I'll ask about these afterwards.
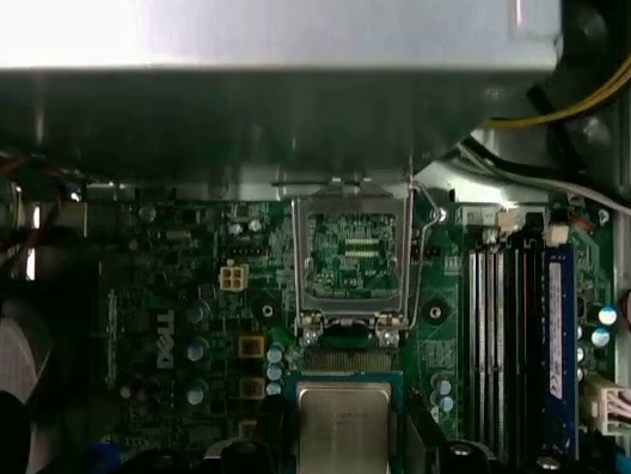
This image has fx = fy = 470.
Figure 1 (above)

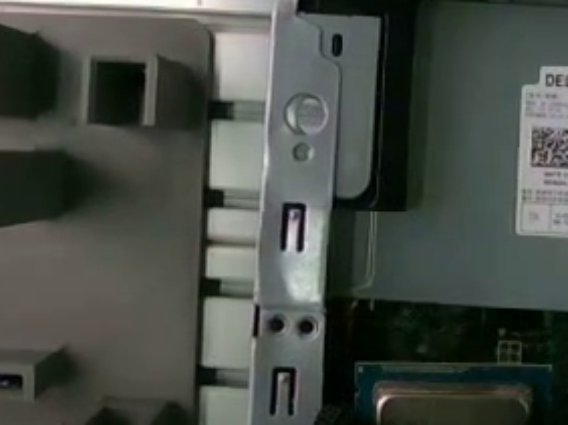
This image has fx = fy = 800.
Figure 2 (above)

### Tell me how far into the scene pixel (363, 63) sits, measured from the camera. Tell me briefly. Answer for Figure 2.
Somewhere near 18 cm.

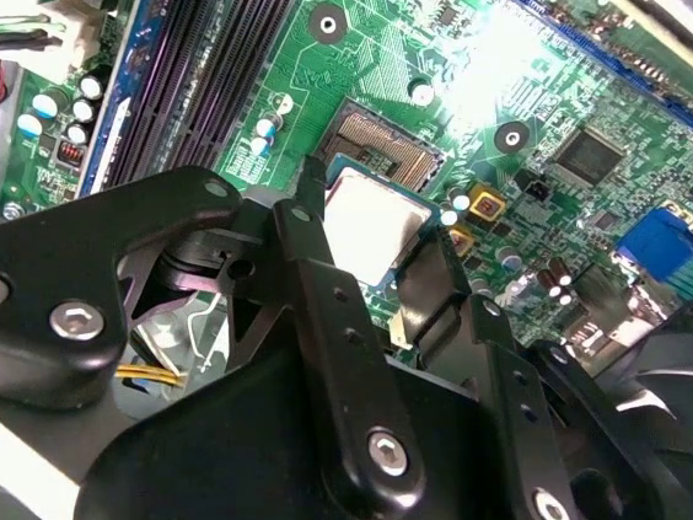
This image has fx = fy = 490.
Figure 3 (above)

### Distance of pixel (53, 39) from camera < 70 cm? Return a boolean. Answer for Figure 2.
True

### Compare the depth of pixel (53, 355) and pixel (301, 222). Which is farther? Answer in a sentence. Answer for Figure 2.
Pixel (53, 355) lies farther out.

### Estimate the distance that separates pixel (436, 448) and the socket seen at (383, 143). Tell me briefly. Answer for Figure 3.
roughly 12 cm

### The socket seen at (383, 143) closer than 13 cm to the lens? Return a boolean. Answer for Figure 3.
False

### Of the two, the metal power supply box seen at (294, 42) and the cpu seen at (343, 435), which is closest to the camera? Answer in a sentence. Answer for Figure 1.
It looks like the metal power supply box is nearer.

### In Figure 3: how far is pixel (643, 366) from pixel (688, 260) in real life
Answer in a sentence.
I get 4 cm.

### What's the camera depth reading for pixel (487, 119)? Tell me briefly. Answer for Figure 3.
Around 17 cm.

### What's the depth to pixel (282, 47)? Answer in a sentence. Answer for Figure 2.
I'd say 19 cm.

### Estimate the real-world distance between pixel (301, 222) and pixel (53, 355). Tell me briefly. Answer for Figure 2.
roughly 22 cm

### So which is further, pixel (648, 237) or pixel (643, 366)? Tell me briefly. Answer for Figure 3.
Probably pixel (648, 237).

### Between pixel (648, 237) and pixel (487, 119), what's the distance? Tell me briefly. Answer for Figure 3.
roughly 8 cm

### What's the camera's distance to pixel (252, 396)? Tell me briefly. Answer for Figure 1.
Around 21 cm.

